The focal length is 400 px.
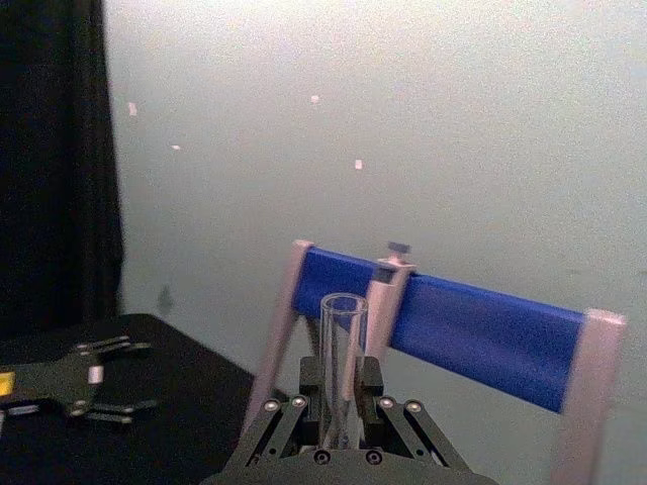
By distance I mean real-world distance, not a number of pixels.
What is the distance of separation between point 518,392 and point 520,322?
4.8cm

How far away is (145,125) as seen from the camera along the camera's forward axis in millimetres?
838

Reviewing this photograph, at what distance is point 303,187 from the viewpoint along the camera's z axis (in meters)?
0.563

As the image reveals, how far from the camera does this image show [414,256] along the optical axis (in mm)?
460

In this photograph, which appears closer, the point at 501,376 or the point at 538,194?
the point at 501,376

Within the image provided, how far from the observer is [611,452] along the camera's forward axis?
35.0 centimetres

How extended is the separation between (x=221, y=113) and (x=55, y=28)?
1.637 feet

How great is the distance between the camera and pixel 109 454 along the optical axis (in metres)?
0.465

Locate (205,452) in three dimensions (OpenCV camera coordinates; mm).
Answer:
(-141, 256, 482)

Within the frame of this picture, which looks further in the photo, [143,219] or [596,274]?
[143,219]

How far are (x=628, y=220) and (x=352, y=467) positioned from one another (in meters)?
0.345

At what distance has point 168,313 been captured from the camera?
2.790 feet

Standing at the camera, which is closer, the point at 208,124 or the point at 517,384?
the point at 517,384

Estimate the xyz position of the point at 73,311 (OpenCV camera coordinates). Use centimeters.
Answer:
(-60.2, 16.7, 95.8)

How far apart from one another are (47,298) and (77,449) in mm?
569

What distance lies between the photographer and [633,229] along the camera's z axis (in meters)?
0.325

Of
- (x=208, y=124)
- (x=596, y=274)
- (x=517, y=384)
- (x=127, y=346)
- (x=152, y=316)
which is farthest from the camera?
(x=152, y=316)

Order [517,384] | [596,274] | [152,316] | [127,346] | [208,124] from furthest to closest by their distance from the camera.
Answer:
[152,316]
[208,124]
[127,346]
[596,274]
[517,384]

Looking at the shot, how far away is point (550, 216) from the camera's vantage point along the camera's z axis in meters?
0.364

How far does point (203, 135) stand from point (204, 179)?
0.077 meters

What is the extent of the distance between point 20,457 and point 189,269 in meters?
0.392

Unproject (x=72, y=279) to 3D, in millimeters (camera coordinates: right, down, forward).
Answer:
(-595, 87, 944)

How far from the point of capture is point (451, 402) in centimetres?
44.7
